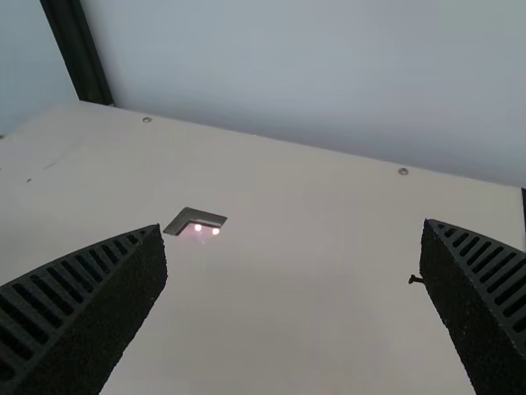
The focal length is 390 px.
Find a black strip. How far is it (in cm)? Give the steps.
Position in the image: (80, 40)
Edge pixels: (64, 56), (94, 45)
Size in pixels = sqrt((94 - 64)^2 + (56 - 45)^2) = 32 px
Actual size: about 5.7 cm
Distance from the camera = focal length * actual size / size in pixels = 390 * 5.7 / 32 = 69.5 cm
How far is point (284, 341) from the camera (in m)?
0.365
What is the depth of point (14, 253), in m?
0.433
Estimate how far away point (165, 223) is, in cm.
47.9
